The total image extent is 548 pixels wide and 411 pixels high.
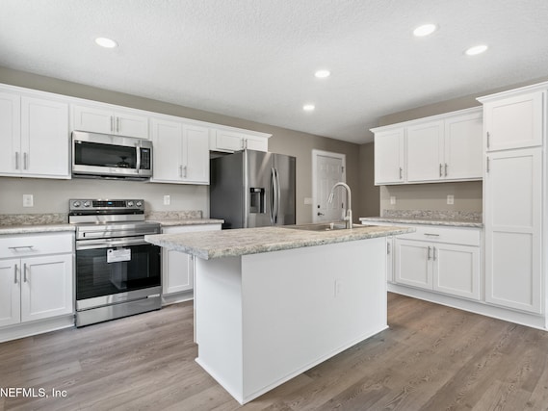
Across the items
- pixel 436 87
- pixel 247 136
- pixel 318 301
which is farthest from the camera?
pixel 247 136

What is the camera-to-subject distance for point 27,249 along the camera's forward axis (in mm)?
2408

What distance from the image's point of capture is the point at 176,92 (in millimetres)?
3426

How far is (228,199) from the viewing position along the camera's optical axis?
3.74 meters

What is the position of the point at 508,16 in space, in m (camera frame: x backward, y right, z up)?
(-2.07, 1.62, 1.31)

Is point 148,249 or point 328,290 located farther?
point 148,249

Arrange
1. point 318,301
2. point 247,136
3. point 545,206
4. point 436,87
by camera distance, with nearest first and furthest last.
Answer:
1. point 318,301
2. point 545,206
3. point 436,87
4. point 247,136

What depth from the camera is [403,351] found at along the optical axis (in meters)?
2.23

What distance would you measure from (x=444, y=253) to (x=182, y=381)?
2.86m

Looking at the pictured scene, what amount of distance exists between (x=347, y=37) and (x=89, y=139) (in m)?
2.54

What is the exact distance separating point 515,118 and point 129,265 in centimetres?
395

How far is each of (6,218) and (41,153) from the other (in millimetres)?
705

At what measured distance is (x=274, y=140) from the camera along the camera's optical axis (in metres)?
4.97

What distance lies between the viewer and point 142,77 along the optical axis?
3.00m

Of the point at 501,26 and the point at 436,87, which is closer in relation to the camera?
the point at 501,26

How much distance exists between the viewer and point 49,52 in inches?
97.7

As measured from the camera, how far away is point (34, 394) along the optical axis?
1718 millimetres

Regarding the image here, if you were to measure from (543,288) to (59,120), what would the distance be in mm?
4691

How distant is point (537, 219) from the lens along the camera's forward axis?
8.68 feet

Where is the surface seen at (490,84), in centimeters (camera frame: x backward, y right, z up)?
(-324, 235, 132)

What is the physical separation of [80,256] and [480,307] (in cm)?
391

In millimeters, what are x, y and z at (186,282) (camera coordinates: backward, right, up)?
(-3364, -1006, -882)

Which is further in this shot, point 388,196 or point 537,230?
point 388,196
